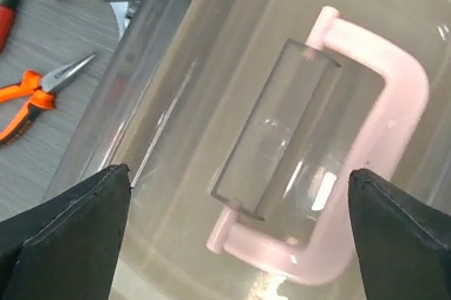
(1) gripper has to go left to reach the pink handle? True or false?
Solution: False.
